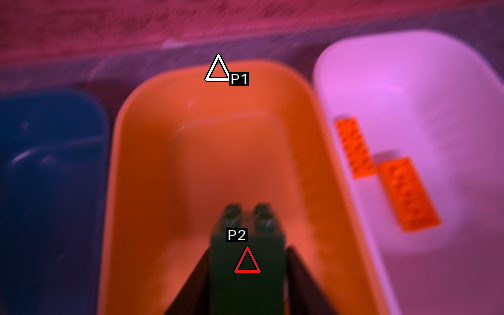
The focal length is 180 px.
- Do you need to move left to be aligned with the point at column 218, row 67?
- Yep
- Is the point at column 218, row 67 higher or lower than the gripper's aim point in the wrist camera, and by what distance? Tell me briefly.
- 3.2 in up.
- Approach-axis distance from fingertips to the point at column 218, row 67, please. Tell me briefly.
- The point at column 218, row 67: 4.4 in.
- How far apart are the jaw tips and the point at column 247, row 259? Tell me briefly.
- 1.0 in.
